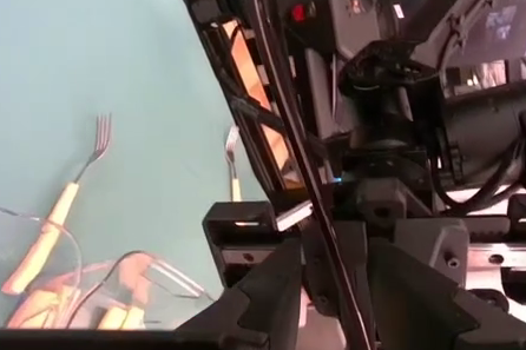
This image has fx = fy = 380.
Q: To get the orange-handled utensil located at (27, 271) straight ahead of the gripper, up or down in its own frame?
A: Down
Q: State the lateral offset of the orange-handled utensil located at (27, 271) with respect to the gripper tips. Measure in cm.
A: Left by 24.7 cm
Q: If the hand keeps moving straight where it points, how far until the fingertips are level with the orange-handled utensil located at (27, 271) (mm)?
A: 188 mm
